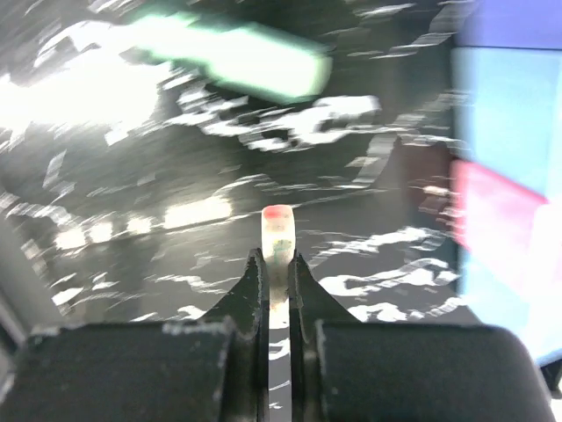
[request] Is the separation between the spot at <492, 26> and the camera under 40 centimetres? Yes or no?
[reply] Yes.
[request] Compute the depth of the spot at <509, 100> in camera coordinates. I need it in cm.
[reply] 17.1 centimetres.
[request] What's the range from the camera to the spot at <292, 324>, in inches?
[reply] 2.9 inches.
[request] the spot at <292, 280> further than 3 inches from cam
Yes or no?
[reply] Yes.
